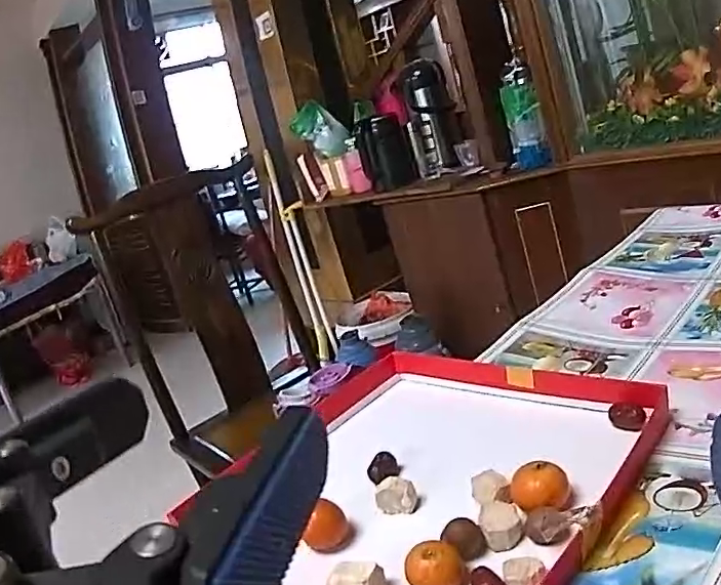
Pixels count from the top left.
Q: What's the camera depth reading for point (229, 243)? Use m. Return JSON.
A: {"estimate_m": 4.06}
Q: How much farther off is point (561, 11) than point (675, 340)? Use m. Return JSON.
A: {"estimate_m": 1.05}
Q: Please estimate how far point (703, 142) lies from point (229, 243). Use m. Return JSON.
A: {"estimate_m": 3.20}
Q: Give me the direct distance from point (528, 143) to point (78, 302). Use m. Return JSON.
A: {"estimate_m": 3.31}
